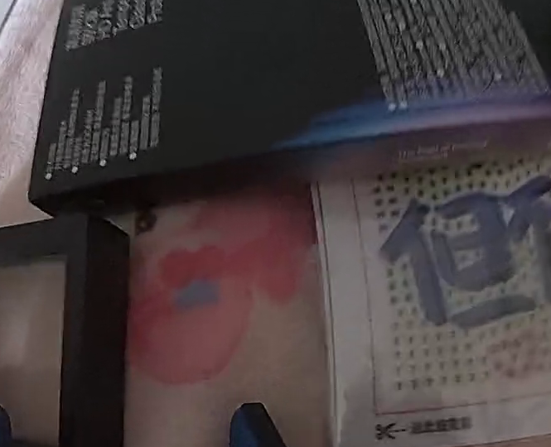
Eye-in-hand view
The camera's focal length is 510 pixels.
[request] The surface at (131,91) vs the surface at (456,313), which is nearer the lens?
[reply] Should be the surface at (456,313).
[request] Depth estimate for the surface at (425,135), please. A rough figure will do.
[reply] Maybe 0.11 m.
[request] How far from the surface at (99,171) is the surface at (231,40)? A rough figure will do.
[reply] Close to 0.05 m.
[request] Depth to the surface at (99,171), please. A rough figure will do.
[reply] About 0.12 m from the camera.
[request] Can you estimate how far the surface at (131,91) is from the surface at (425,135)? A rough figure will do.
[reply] The distance is about 0.08 m.
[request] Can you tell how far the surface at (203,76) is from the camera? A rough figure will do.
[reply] It's about 0.13 m away.
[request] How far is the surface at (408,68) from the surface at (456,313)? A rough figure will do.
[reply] It's about 0.05 m.
